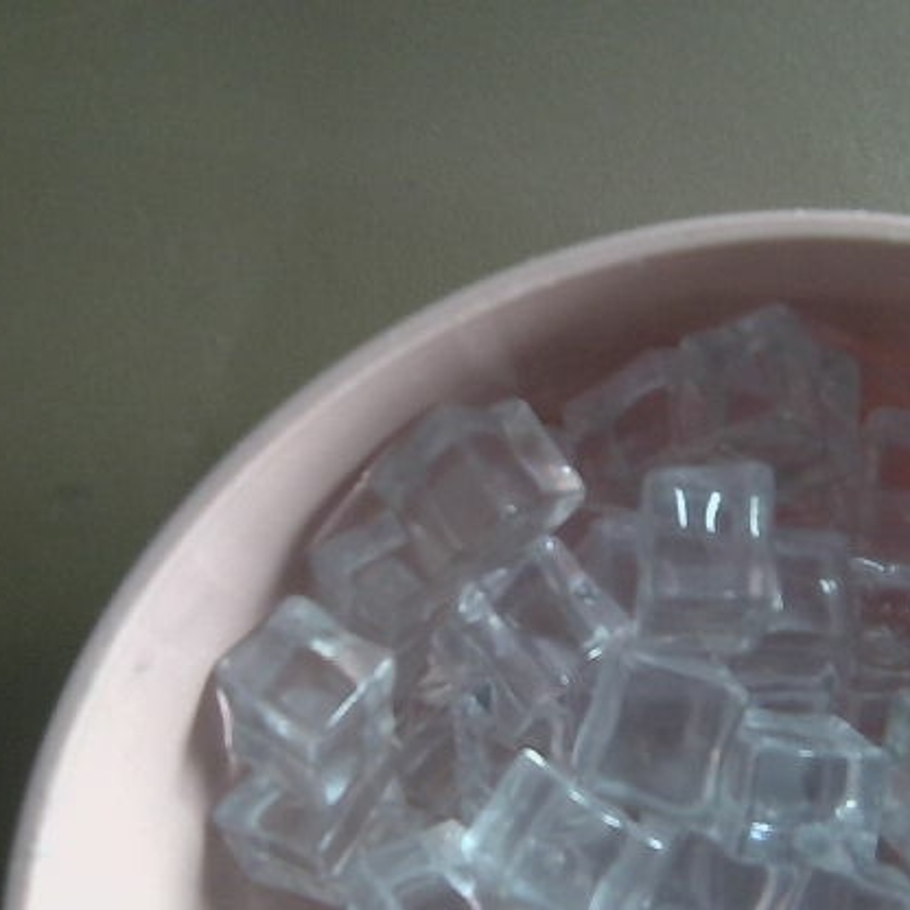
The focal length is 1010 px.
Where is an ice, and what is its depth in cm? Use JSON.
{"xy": [709, 591], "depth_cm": 16.5}
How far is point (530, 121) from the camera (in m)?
0.22
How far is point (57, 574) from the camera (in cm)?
21.6
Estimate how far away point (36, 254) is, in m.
0.21
